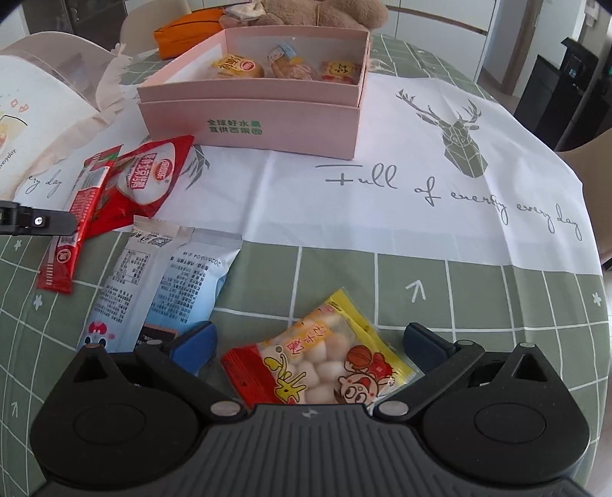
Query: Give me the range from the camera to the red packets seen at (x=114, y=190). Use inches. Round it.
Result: Looks like 7in.
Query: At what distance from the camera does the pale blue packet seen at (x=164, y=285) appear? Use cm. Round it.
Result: About 15cm.
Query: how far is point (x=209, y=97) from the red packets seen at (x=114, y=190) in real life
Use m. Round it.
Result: Around 0.11m, point to point.
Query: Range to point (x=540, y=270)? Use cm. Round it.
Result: 17cm from the camera.
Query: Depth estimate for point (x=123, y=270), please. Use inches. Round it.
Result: Its depth is about 6in.
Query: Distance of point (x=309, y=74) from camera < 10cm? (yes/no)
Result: No
